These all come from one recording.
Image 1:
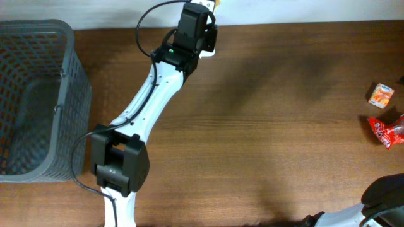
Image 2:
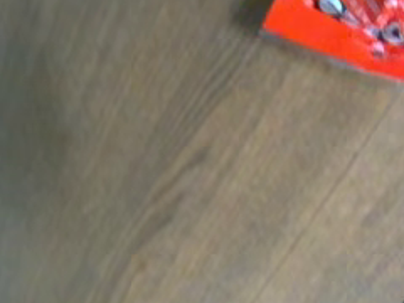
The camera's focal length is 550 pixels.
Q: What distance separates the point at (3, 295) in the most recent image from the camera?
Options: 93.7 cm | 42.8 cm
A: 42.8 cm
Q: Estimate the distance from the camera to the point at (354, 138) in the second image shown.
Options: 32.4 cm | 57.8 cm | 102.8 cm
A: 32.4 cm
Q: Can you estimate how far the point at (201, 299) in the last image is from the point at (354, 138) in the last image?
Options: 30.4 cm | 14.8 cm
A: 14.8 cm
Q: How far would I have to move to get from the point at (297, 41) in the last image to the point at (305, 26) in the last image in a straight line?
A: 0.9 cm
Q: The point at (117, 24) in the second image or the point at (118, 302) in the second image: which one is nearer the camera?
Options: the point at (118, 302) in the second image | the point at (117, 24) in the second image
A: the point at (117, 24) in the second image
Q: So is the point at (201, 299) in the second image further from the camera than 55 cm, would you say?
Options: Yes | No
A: No
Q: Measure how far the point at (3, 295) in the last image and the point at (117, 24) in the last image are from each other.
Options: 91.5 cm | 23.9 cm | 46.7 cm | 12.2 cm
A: 23.9 cm
